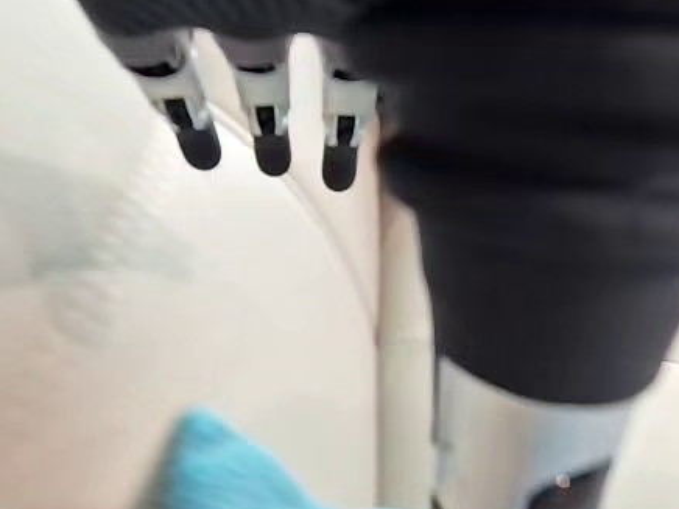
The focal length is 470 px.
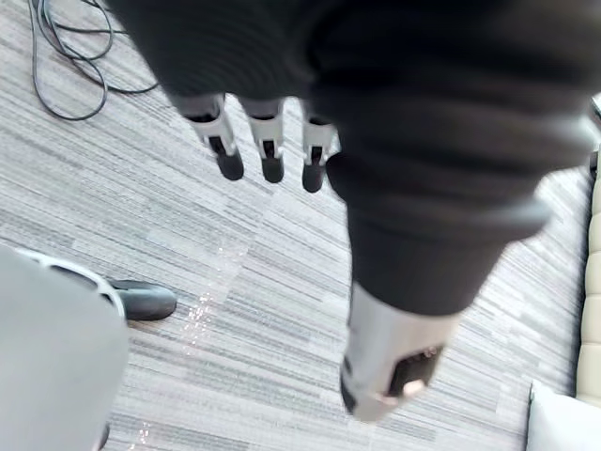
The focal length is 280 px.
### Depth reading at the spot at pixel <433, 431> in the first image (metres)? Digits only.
0.075

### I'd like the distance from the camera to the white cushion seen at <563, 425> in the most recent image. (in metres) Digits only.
0.862

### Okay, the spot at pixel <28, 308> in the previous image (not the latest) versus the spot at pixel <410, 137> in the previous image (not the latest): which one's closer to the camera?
spot at pixel <410, 137> in the previous image (not the latest)

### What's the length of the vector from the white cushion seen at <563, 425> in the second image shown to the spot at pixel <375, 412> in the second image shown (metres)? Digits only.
1.211

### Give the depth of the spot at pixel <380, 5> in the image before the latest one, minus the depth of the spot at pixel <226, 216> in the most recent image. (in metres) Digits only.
-0.502

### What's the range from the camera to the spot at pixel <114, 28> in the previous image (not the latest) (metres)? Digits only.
0.080

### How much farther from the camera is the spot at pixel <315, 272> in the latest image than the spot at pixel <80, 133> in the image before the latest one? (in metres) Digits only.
0.503

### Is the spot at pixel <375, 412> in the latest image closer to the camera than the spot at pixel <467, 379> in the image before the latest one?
no

